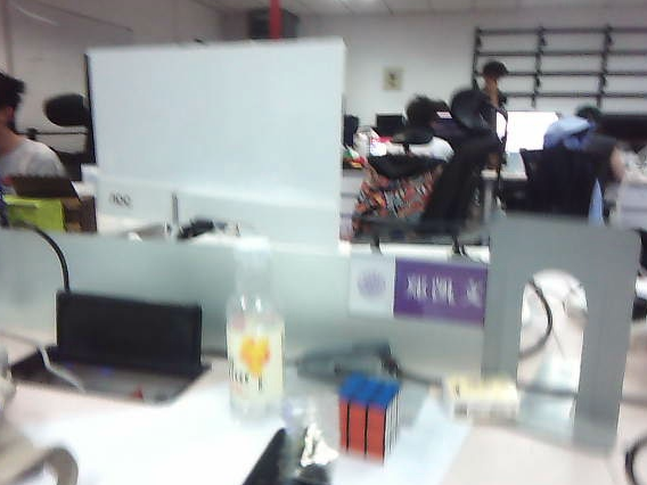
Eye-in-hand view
1. Guess how far the spot at column 452, row 206 is from the lens.
59.6 in
2. Guess how far the spot at column 379, row 376 is from the lens.
25.2 in
3. Guess how far the spot at column 415, row 337 is from the lens.
26.1 in
4. Guess how far the spot at column 385, row 455 is from the lens.
20.2 in
5. Guess how far the spot at column 2, row 261 is from the lens.
32.9 in
6. Guess how far the spot at column 258, row 151 is from the lens.
33.3 in
